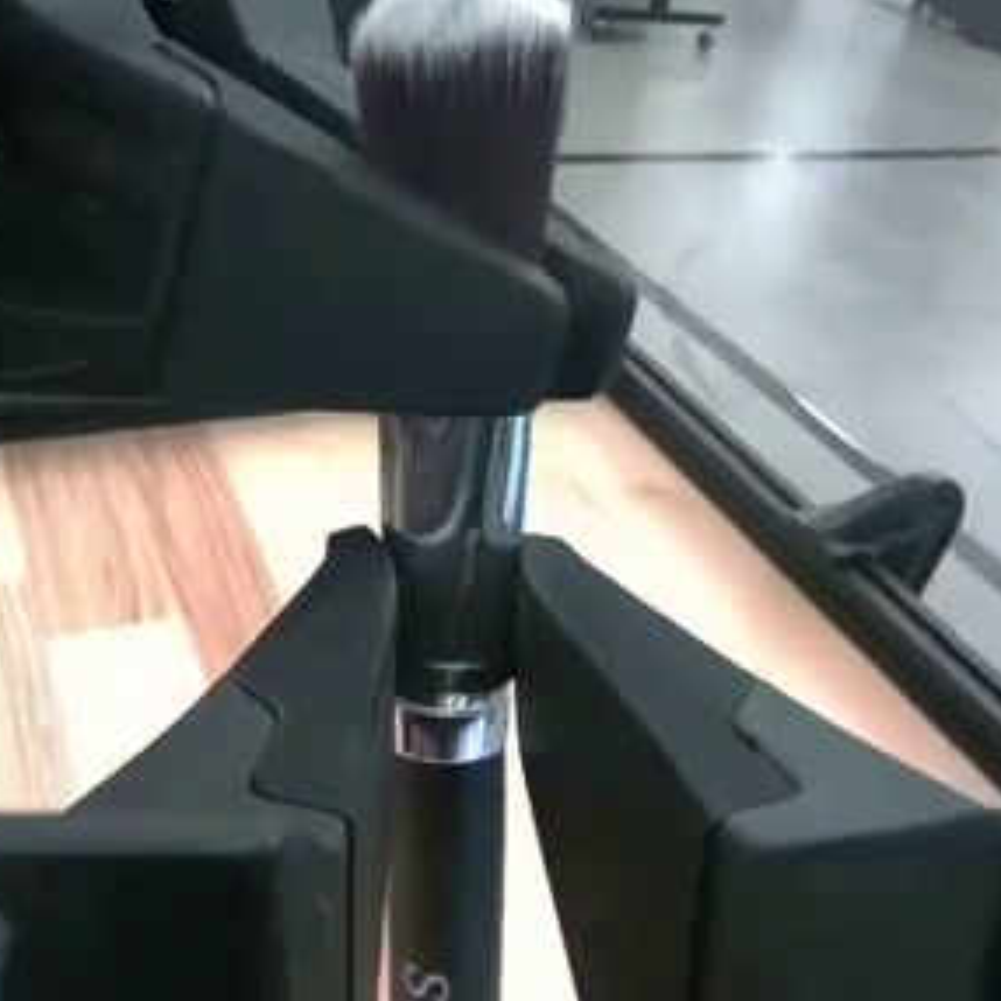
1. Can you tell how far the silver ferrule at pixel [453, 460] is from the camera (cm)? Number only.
9.6
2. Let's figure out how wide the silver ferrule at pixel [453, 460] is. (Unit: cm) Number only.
1.1
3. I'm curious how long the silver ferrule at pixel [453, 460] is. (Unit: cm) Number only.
2.4
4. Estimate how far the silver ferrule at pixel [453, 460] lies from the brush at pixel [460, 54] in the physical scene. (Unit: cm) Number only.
3.3
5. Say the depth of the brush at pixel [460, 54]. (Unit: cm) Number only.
8.8
